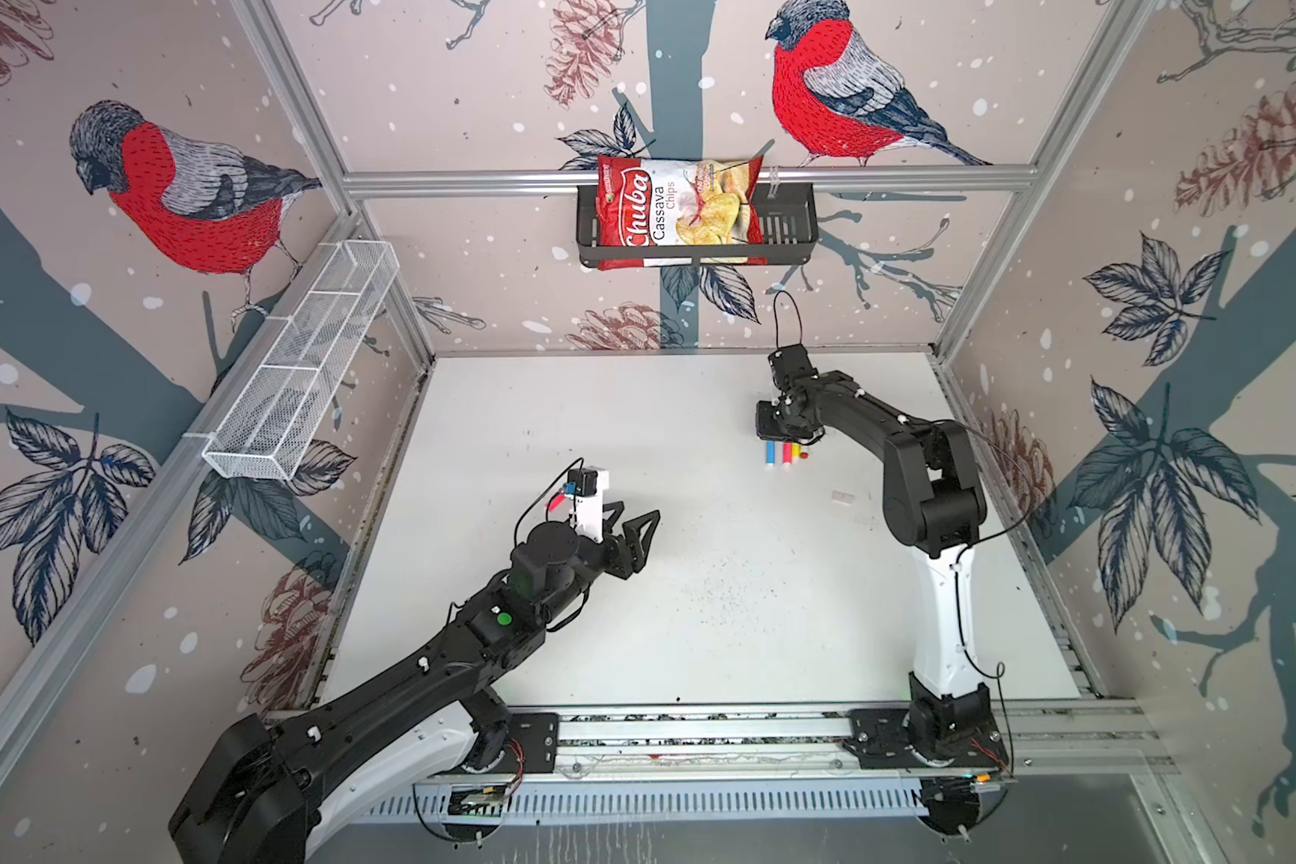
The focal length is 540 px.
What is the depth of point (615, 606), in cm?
87.5
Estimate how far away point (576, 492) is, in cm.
66.4
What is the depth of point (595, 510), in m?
0.687
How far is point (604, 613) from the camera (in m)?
0.872
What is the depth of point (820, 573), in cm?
92.2
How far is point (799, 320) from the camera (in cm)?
97.6
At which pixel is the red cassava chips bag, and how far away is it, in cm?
(656, 214), 89.6 cm
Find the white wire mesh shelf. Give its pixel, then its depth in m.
(320, 326), 0.848 m
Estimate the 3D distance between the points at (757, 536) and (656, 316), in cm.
52.9
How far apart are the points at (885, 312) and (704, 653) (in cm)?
81.7
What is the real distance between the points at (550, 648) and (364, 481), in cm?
51.4
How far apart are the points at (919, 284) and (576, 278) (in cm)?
72.5
